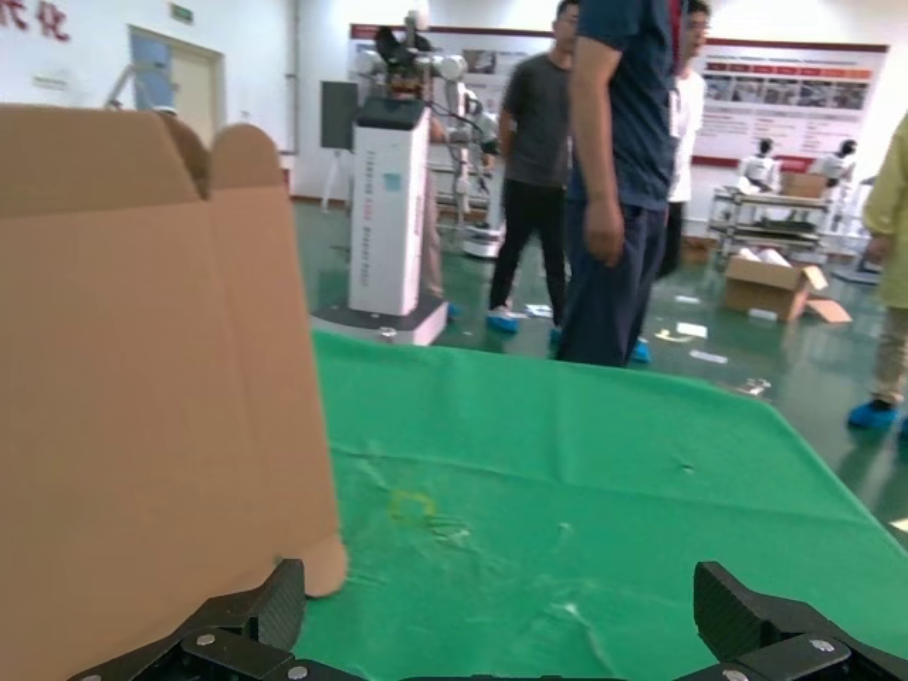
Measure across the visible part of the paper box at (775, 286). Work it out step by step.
Actual size ≈ 33.6 cm
Edges: (772, 314), (779, 265)
Size in the image = √((779 − 772)² + (314 − 265)²) = 49 px
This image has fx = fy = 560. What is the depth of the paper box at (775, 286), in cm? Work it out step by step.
Depth = focal length × actual size ÷ size in the image = 560 × 33.6 ÷ 49 = 384.0 cm
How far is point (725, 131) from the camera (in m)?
5.404
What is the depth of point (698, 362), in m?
2.851
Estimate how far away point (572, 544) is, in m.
0.440
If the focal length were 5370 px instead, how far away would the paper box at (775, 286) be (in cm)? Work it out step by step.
Depth = focal length × actual size ÷ size in the image = 5370 × 33.6 ÷ 49 = 3682.3 cm
